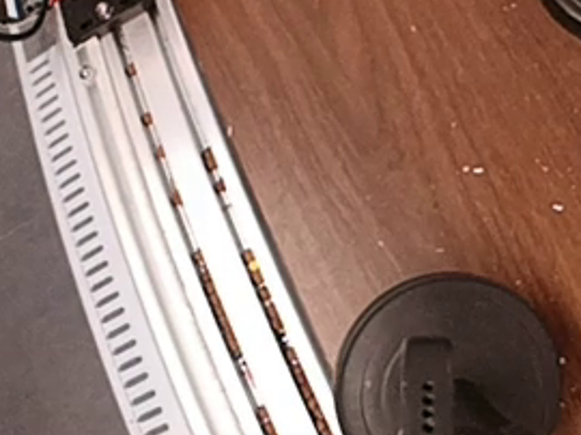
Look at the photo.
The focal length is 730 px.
[INFO] closer: point (x=519, y=390) or point (x=435, y=184): point (x=519, y=390)
[INFO] distance camera to point (x=89, y=225) (centimeters): 47.3
[INFO] distance camera to point (x=229, y=100) (centimeters): 46.7
[INFO] point (x=9, y=85) depth value (centimeters): 52.4
